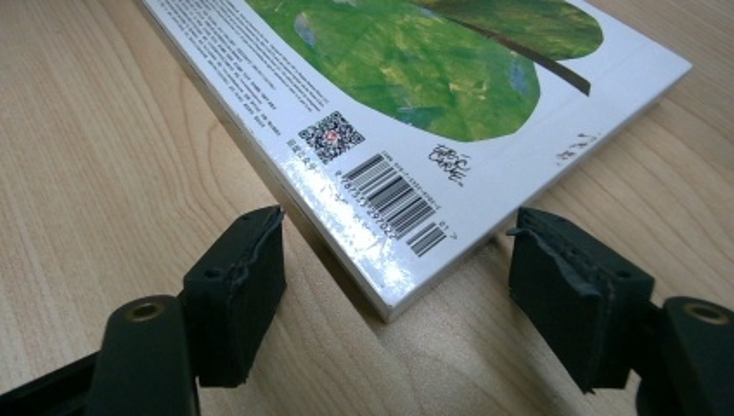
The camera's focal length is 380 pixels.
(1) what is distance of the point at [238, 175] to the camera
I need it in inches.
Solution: 4.8
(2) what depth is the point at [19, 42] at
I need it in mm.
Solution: 149
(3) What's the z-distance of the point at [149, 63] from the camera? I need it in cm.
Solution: 14.3
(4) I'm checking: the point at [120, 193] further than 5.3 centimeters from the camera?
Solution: Yes
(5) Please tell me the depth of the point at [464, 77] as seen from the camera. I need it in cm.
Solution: 11.0
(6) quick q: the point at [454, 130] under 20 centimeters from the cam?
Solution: Yes
